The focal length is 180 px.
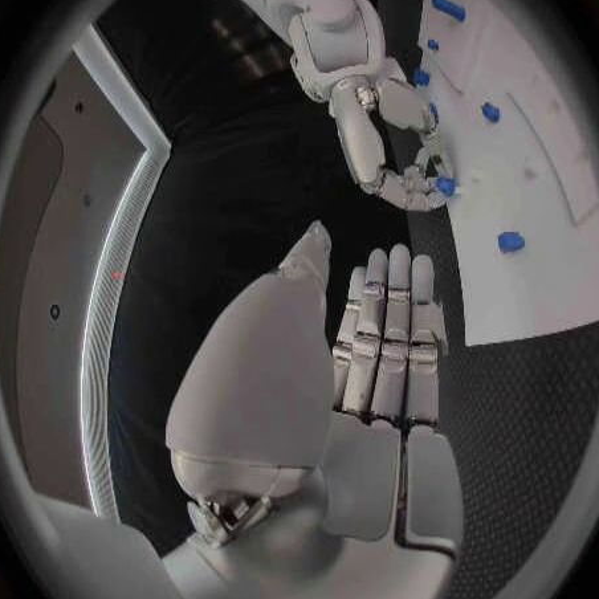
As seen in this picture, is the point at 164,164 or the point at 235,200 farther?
the point at 164,164

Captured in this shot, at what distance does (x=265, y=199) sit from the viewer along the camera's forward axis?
0.860 meters

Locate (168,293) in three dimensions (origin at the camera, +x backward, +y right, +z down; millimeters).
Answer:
(-837, -718, -30)

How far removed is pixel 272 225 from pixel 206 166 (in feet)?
2.657

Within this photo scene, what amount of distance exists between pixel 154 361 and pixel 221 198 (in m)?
0.821

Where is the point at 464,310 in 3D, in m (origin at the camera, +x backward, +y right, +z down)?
(-0.163, 0.203, 0.010)

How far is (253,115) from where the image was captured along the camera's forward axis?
114.9 cm

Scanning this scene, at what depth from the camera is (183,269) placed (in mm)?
856

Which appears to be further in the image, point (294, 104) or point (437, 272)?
point (294, 104)

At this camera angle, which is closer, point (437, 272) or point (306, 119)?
point (437, 272)

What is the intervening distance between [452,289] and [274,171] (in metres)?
0.968

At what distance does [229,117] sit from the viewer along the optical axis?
3.911ft

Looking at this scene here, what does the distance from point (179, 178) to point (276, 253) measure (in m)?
1.133

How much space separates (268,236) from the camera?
2.602ft

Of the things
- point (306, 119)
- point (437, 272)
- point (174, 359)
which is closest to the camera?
point (437, 272)

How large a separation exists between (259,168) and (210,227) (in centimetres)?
39.2

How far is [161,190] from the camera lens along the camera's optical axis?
1169 millimetres

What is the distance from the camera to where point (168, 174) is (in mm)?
1213

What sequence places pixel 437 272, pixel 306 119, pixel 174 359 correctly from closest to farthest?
pixel 437 272 → pixel 174 359 → pixel 306 119

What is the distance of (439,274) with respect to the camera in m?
0.238

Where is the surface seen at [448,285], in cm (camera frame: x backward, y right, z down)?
(-21.0, 22.1, -1.8)

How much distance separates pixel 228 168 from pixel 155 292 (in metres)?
0.765

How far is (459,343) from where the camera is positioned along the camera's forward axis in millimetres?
178
